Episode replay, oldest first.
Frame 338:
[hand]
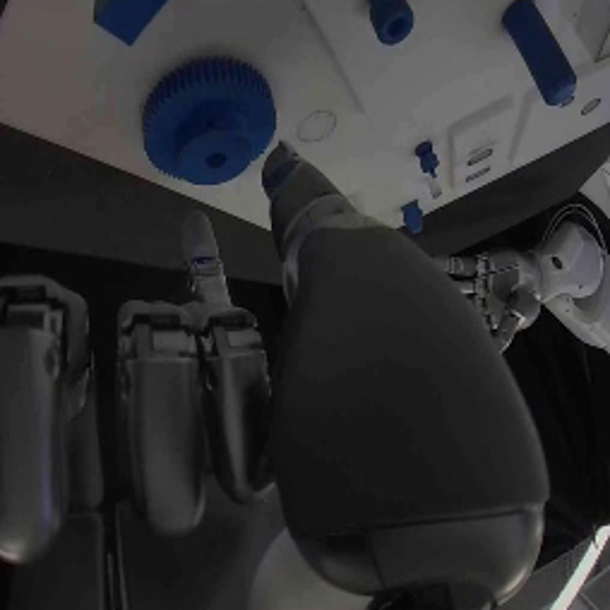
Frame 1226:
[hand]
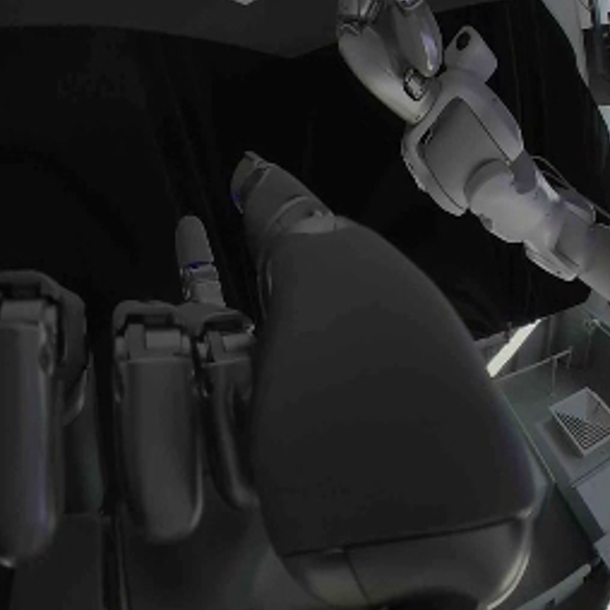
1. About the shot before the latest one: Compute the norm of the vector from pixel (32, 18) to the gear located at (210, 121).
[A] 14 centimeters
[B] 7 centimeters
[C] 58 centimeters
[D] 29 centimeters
B
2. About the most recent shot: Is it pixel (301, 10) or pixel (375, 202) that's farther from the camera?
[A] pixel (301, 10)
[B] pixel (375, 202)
B
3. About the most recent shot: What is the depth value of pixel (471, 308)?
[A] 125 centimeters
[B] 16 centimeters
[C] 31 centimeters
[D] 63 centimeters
A
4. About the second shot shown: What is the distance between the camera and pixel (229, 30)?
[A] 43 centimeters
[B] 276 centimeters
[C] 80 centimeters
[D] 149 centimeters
A
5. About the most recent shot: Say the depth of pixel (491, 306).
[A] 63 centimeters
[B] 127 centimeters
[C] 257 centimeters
B
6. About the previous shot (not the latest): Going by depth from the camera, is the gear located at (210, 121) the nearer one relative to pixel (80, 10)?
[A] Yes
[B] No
B
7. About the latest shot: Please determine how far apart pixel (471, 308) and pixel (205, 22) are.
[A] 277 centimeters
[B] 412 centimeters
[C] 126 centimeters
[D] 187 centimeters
C
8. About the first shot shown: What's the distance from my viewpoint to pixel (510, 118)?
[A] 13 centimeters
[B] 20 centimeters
B
